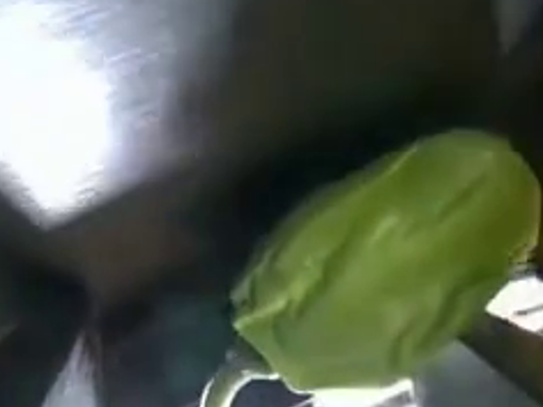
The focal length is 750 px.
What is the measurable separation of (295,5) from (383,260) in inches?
1.23

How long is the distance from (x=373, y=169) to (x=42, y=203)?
0.036 metres

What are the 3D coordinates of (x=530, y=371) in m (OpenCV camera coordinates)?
(0.026, 0.017, 0.078)

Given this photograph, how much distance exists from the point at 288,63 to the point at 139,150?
1.6cm

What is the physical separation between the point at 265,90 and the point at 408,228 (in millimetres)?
22

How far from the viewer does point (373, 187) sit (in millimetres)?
82

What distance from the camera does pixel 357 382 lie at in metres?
0.087

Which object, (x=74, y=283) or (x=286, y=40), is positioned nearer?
(x=286, y=40)

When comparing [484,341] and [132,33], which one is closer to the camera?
[132,33]

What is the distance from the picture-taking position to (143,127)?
6.8 centimetres

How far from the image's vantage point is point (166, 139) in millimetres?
72

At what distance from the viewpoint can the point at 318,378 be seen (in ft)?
0.283

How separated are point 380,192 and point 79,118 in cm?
3.4

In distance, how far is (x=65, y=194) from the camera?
2.85 inches

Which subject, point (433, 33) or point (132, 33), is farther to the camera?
point (433, 33)

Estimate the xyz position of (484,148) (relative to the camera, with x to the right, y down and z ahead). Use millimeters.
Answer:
(22, -6, 82)

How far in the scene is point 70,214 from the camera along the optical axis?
76 mm

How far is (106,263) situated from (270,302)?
0.022 metres

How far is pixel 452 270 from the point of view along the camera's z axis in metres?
0.083

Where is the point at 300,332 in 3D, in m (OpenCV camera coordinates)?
(0.003, 0.014, 0.084)

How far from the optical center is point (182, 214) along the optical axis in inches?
3.47
